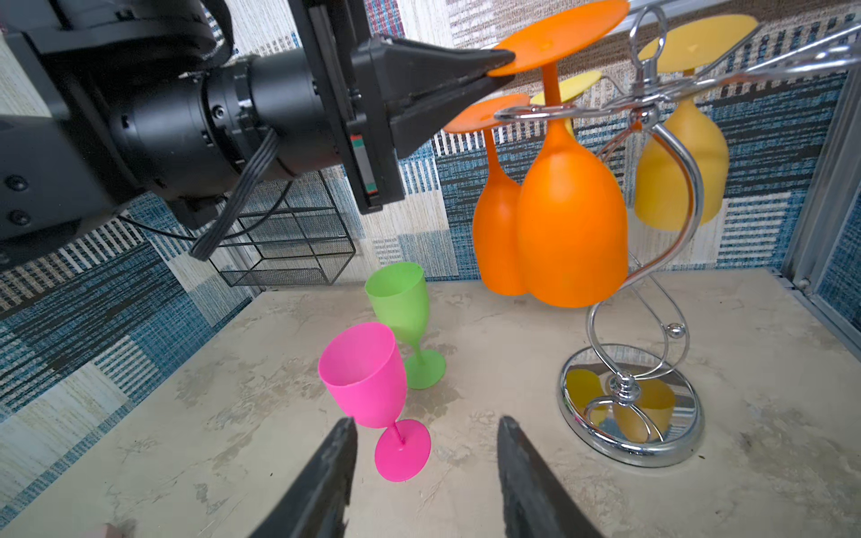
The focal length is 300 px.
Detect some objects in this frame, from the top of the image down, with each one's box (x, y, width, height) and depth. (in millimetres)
black wire basket: [211, 172, 145, 114]; 754 mm
green plastic goblet: [365, 262, 81, 127]; 464 mm
pink plastic goblet: [318, 322, 113, 160]; 366 mm

